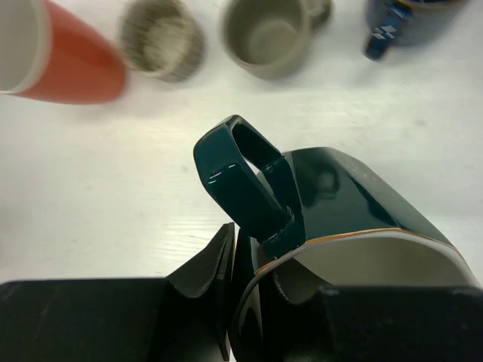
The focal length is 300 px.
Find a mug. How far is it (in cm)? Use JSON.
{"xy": [266, 33], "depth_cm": 25.6}
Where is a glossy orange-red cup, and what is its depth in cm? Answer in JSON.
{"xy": [56, 59], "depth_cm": 21.9}
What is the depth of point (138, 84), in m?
0.304
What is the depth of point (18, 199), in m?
0.368
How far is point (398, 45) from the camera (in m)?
0.219
